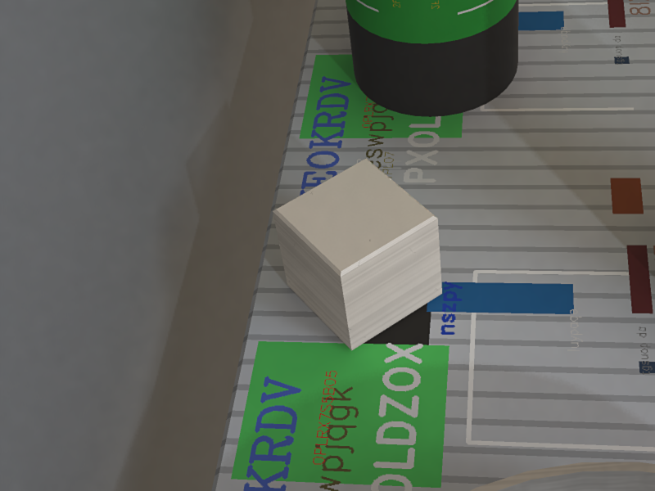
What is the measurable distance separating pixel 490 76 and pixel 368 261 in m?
0.14

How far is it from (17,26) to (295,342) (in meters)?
0.16

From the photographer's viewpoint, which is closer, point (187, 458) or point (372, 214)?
point (372, 214)

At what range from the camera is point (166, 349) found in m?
0.50

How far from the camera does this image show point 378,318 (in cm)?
42.9

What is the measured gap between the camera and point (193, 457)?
54.0 cm

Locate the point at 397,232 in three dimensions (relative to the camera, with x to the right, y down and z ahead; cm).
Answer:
(2.5, -0.4, 41.1)

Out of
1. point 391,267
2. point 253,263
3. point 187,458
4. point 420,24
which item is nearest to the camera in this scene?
point 391,267

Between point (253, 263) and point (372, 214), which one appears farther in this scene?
point (253, 263)

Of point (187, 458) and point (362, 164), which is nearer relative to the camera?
point (362, 164)

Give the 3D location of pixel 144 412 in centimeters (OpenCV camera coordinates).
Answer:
(-7.3, 6.7, 46.7)

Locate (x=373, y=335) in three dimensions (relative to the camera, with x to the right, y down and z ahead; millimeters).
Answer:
(17, 33, 433)

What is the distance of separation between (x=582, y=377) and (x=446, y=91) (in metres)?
0.15

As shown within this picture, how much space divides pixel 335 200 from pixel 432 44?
0.334 feet

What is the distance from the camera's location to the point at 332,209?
42.3cm

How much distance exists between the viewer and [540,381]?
1.355 feet

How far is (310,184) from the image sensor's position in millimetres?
497

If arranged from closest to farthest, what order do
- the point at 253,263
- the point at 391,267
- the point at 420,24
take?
the point at 391,267, the point at 420,24, the point at 253,263

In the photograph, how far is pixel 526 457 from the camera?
0.39 m

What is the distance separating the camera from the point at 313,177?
1.638 feet

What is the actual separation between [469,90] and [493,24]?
0.03 metres

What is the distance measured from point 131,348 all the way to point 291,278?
0.07 meters

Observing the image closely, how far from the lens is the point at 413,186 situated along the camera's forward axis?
489 mm
